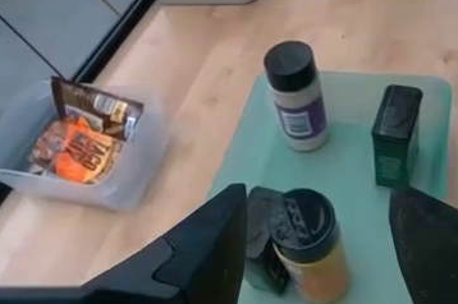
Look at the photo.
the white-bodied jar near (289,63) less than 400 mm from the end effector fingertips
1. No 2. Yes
2.
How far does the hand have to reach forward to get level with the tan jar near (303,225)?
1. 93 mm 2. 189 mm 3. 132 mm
3.
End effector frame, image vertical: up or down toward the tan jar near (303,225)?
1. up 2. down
2.
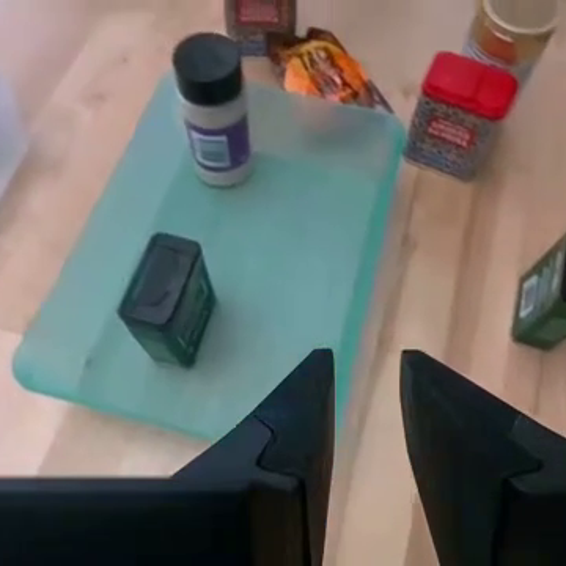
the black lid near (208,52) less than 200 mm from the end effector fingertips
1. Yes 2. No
2.
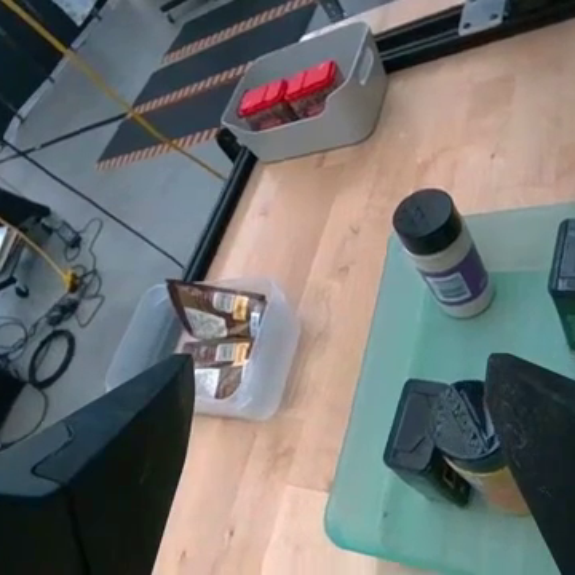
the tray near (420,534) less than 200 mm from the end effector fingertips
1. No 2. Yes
1.
